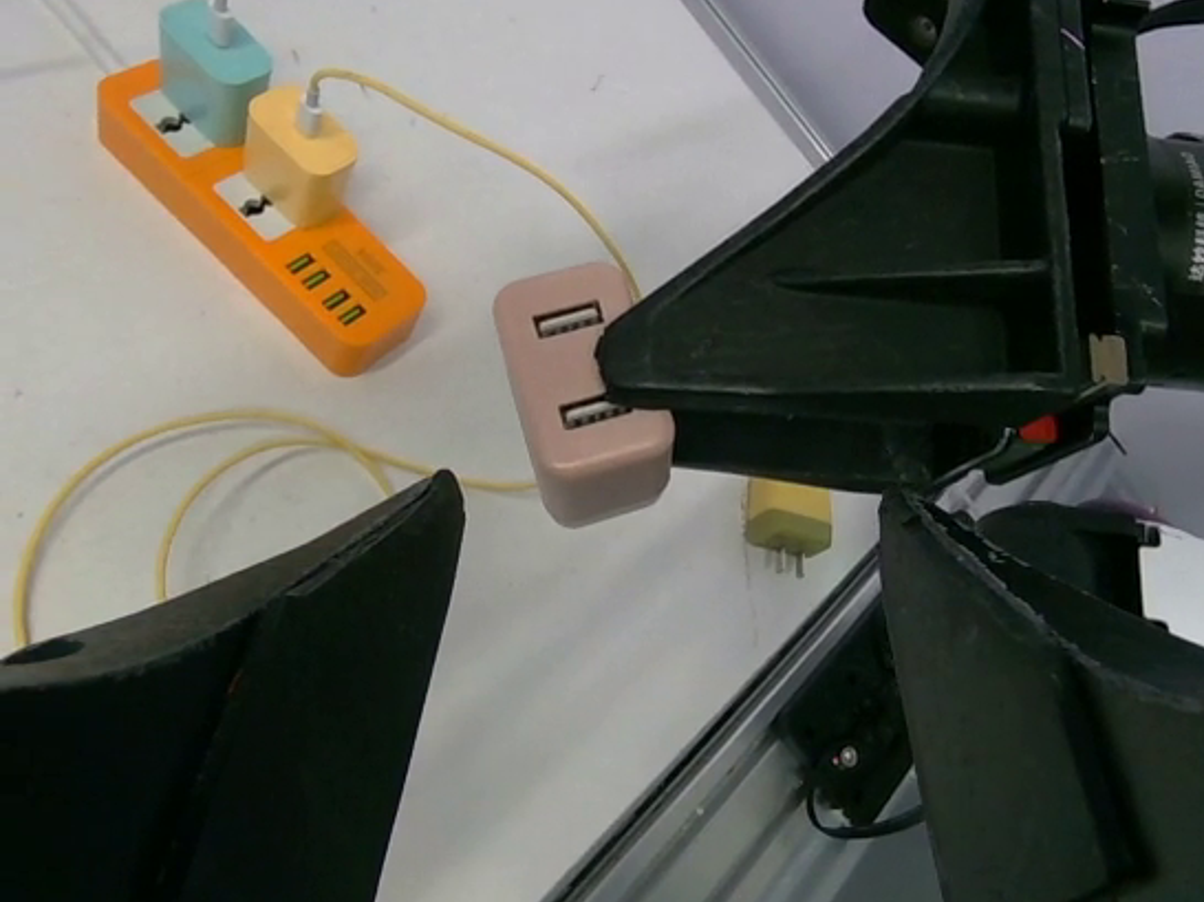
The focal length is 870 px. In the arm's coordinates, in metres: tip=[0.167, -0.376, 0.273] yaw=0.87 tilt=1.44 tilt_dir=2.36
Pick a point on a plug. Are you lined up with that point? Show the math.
Plug: pixel (600, 455)
Going straight down, the gripper lands at: (362, 724)
Gap right in the picture ≈ -0.013 m (measured parallel to the ground, though from here the point appears right of the landing spot)
Gap up in the picture ≈ 0.007 m
Picture right, in the arm's axes = (cos(yaw), sin(yaw)) = (cos(0.87), sin(0.87)) = (0.645, 0.764)
Picture up, in the arm's axes = (-sin(yaw), cos(yaw)) = (-0.764, 0.645)
Move = gap right · picture right + gap up · picture up = -0.013 · (0.645, 0.764) + 0.007 · (-0.764, 0.645) = (-0.014, -0.005) m
Goal = tip + move = (0.167, -0.376) + (-0.014, -0.005) = (0.153, -0.381) m
Distance to move = √((-0.014)² + (-0.005)²) = 0.015 m
Lined up (within 0.02 m)? 0.015 < 0.02, so yes
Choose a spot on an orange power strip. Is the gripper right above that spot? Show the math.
Orange power strip: pixel (331, 283)
Going straight down, the gripper lands at: (362, 724)
Gap right in the picture ≈ -0.055 m
Gap up in the picture ≈ 0.174 m
Picture right, in the arm's axes = (cos(yaw), sin(yaw)) = (cos(0.87), sin(0.87)) = (0.645, 0.764)
Picture up, in the arm's axes = (-sin(yaw), cos(yaw)) = (-0.764, 0.645)
Move = gap right · picture right + gap up · picture up = -0.055 · (0.645, 0.764) + 0.174 · (-0.764, 0.645) = (-0.168, 0.070) m
Goal = tip + move = (0.167, -0.376) + (-0.168, 0.070) = (-0.001, -0.306) m
Distance to move = √((-0.168)² + 0.070²) = 0.182 m
Lined up (within 0.02 m)? 0.182 ≥ 0.02, so no
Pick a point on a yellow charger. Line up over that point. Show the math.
Yellow charger: pixel (786, 514)
Going straight down, the gripper lands at: (362, 724)
Gap right in the picture ≈ 0.185 m
Gap up in the picture ≈ 0.118 m
Picture right, in the arm's axes = (cos(yaw), sin(yaw)) = (cos(0.87), sin(0.87)) = (0.645, 0.764)
Picture up, in the arm's axes = (-sin(yaw), cos(yaw)) = (-0.764, 0.645)
Move = gap right · picture right + gap up · picture up = 0.185 · (0.645, 0.764) + 0.118 · (-0.764, 0.645) = (0.029, 0.217) m
Goal = tip + move = (0.167, -0.376) + (0.029, 0.217) = (0.196, -0.159) m
Distance to move = √(0.029² + 0.217²) = 0.219 m
Lined up before the move (within 0.02 m)? 0.219 ≥ 0.02, so no
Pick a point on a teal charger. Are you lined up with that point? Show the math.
Teal charger: pixel (212, 80)
Going straight down, the gripper lands at: (362, 724)
Gap right in the picture ≈ -0.121 m
Gap up in the picture ≈ 0.225 m
Picture right, in the arm's axes = (cos(yaw), sin(yaw)) = (cos(0.87), sin(0.87)) = (0.645, 0.764)
Picture up, in the arm's axes = (-sin(yaw), cos(yaw)) = (-0.764, 0.645)
Move = gap right · picture right + gap up · picture up = -0.121 · (0.645, 0.764) + 0.225 · (-0.764, 0.645) = (-0.250, 0.053) m
Goal = tip + move = (0.167, -0.376) + (-0.250, 0.053) = (-0.083, -0.323) m
Distance to move = √((-0.250)² + 0.053²) = 0.256 m
Lined up (within 0.02 m)? 0.256 ≥ 0.02, so no
